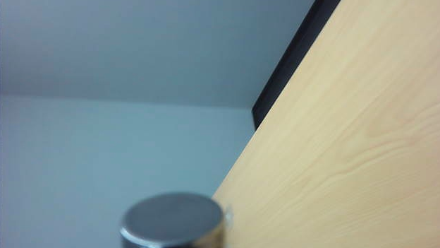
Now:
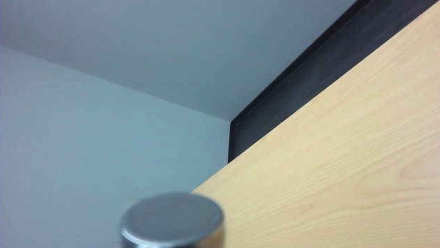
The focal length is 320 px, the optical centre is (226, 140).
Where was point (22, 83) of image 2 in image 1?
[53, 127]
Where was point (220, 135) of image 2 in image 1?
[243, 124]
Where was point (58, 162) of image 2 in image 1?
[102, 189]
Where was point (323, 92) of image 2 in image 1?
[298, 70]
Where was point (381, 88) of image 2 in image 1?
[340, 55]
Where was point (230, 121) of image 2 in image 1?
[251, 108]
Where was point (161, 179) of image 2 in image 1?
[197, 180]
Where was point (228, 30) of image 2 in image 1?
[221, 24]
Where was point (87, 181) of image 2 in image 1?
[131, 199]
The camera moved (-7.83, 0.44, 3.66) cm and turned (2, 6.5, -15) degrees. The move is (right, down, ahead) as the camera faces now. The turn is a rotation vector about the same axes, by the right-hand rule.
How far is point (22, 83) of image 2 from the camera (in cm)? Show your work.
In image 1: (53, 127)
Lens distortion: small
Corrected for the turn = (53, 127) rotated by (-2, -6.5, 15) degrees = (13, 85)
Parallax in x = 13 - 22 = -9 px, too small to triangulate
Depth ~ 162.9 cm
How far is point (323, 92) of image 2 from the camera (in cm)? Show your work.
In image 1: (298, 70)
Lens distortion: small
Corrected for the turn = (298, 70) rotated by (-2, -6.5, 15) degrees = (274, 99)
Parallax in x = 274 - 323 = -49 px
Pixels from centre = 274 - 226 = 48 px
Depth = (focal length * move right - pixels from centre * move ahead) / parallax = (320 * (-7.83) - 48 * 3.66) / (-49) = (-2505.6 - 175.68) / (-49) = -2681.28 / (-49) = 54.7 cm
